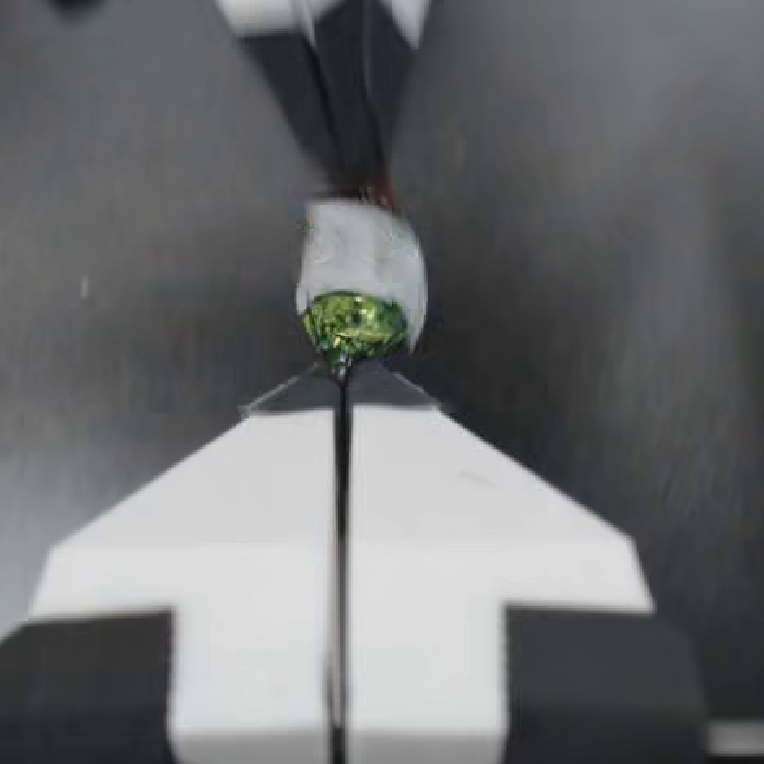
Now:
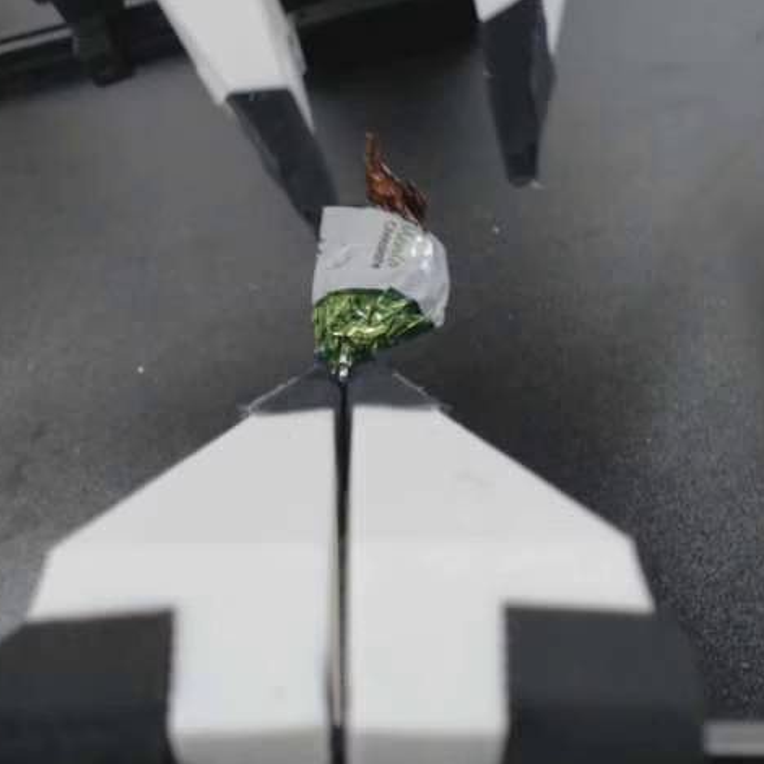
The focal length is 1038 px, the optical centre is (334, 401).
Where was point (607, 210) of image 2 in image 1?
[574, 137]
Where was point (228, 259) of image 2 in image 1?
[177, 169]
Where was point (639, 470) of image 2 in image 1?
[592, 417]
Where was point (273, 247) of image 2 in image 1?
[225, 159]
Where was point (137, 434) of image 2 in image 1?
[80, 357]
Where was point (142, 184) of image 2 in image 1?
[85, 80]
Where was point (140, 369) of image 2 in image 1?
[83, 289]
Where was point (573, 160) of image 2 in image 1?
[542, 78]
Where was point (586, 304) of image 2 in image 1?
[547, 239]
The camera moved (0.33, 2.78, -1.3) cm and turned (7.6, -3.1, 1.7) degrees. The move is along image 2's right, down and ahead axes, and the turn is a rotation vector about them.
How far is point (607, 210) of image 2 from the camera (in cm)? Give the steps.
Match in image 1: (574, 137)
Lens distortion: small
With the camera's turn undone = (574, 137) rotated by (-7.6, 3.1, -1.7) degrees = (621, 269)
Disparity in y = 269 − 210 = 59 px
Pixels from centre = 269 − 401 = -132 px
Depth = (focal length × move down − pixels from centre × move ahead) / disparity = (1038 × 2.78 − (-132) × (-1.3)) / 59 = (2885.64 − 171.6) / 59 = 2714.04 / 59 = 46.0 cm
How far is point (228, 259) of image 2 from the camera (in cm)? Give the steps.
Match in image 1: (177, 169)
Lens distortion: small
With the camera's turn undone = (177, 169) rotated by (-7.6, 3.1, -1.7) degrees = (232, 315)
Disparity in y = 315 − 259 = 56 px
Pixels from centre = 315 − 401 = -86 px
Depth = (focal length × move down − pixels from centre × move ahead) / disparity = (1038 × 2.78 − (-86) × (-1.3)) / 56 = (2885.64 − 111.8) / 56 = 2773.84 / 56 = 49.5 cm
